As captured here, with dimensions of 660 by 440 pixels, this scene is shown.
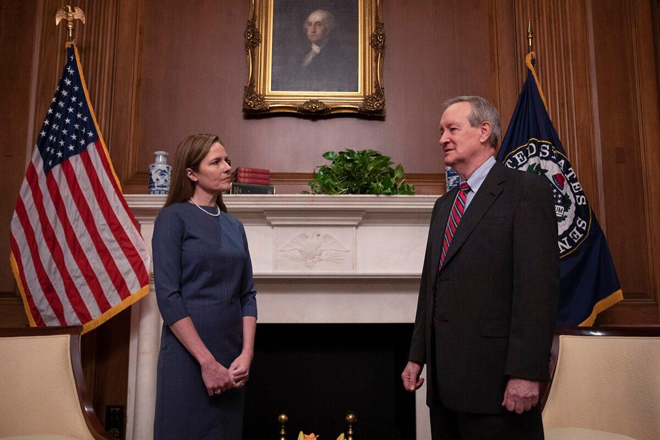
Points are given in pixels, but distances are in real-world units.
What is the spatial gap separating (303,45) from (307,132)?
60 cm

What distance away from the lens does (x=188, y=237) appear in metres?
1.87

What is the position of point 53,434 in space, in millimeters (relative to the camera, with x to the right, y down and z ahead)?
(-1174, 910, 2293)

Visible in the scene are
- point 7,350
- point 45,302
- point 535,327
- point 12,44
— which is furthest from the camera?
point 12,44

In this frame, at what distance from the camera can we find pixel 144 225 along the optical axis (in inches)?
130

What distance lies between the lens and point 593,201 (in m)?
3.50

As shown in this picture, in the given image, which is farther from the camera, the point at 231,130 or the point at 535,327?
the point at 231,130

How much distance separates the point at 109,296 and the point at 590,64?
11.1 ft

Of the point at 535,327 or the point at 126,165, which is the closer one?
the point at 535,327

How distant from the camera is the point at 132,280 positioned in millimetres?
3051

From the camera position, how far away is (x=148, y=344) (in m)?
3.19

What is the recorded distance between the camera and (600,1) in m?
3.73

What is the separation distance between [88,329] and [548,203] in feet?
8.23

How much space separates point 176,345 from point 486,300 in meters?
1.01

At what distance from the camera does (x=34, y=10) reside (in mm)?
3617

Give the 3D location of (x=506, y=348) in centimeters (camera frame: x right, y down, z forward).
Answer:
(51, 37, 156)

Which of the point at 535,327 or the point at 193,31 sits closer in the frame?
the point at 535,327

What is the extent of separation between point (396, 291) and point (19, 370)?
201 cm

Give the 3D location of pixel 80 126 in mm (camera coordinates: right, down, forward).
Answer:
(-1511, -565, 3277)

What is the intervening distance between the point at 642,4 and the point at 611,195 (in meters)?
1.37

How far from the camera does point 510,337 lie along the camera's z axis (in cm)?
152

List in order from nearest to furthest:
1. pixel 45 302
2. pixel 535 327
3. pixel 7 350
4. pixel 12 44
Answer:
1. pixel 535 327
2. pixel 7 350
3. pixel 45 302
4. pixel 12 44

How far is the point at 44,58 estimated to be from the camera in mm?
3572
